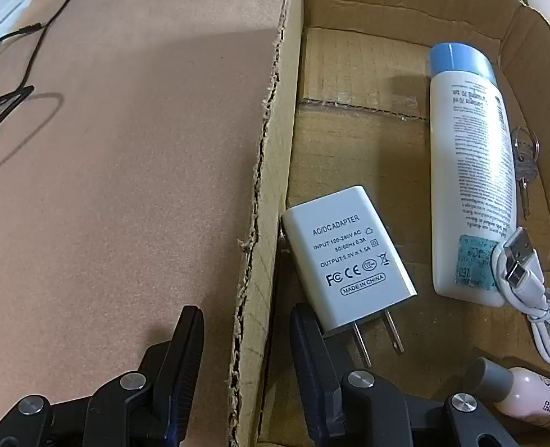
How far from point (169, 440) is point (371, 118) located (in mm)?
167

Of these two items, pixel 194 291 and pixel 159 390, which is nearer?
pixel 159 390

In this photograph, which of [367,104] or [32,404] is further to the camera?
[367,104]

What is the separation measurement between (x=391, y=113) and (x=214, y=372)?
0.506 feet

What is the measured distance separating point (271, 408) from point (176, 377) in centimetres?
5.3

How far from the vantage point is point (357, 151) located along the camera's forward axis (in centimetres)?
16.4

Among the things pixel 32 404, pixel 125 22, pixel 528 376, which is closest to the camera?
pixel 32 404

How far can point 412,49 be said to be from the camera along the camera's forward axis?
0.653 ft

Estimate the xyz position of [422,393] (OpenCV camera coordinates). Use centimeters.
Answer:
(6.1, 6.8, 11.9)

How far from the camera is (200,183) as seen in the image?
0.159 metres

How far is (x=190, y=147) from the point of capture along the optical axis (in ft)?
0.549

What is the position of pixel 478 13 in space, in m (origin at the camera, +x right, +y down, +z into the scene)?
(0.137, -0.138, 0.169)

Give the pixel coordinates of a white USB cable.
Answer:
(541, 303)

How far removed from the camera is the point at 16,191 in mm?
156

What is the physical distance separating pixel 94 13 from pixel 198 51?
13.2 cm

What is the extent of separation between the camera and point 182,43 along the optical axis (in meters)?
0.204

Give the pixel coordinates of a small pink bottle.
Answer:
(535, 396)

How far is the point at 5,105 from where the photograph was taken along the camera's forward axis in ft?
0.604

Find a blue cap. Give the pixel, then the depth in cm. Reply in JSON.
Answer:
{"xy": [463, 58], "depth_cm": 15.0}

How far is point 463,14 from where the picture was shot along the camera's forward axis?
0.173m

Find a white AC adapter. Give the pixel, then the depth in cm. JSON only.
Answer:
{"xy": [347, 272], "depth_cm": 11.1}
